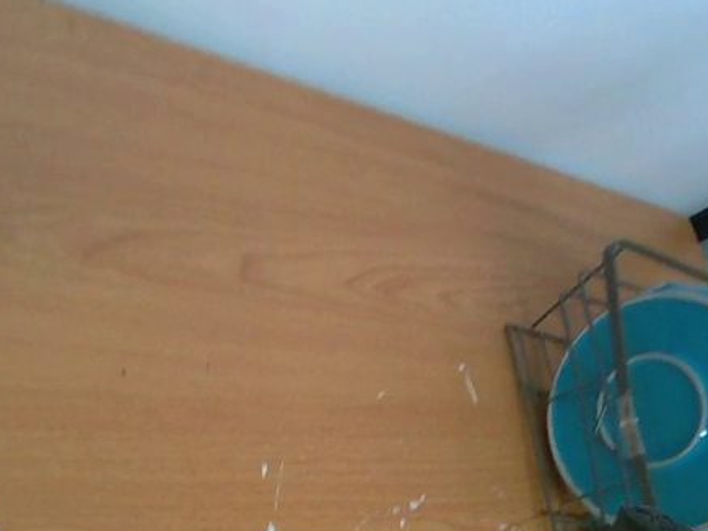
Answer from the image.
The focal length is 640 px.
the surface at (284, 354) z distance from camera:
43 centimeters.
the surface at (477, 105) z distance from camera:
66 centimeters.
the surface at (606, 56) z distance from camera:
63 centimeters.
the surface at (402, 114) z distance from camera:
65 centimeters.
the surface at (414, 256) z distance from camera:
55 centimeters.
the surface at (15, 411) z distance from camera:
31 centimeters.
